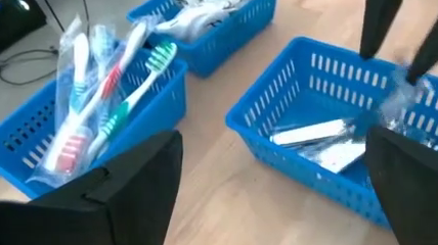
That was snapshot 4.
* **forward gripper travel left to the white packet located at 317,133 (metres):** 0.15
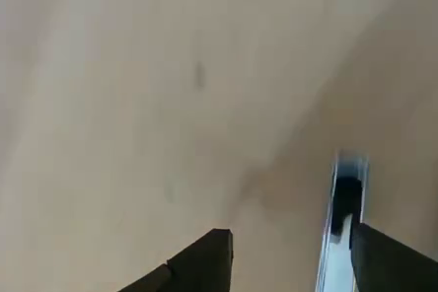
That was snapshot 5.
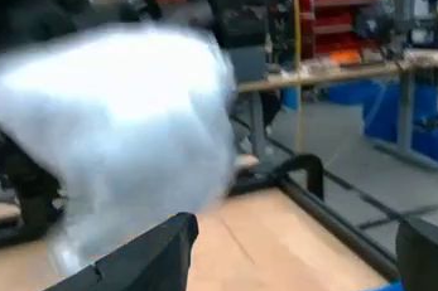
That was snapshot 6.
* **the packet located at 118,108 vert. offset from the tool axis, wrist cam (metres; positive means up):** 0.03
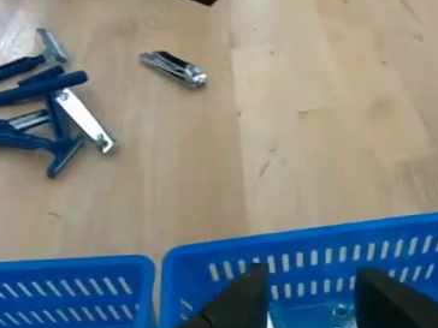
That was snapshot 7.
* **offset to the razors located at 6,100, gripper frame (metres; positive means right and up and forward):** -0.24, 0.03, 0.25
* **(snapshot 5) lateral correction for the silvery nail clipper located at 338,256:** right
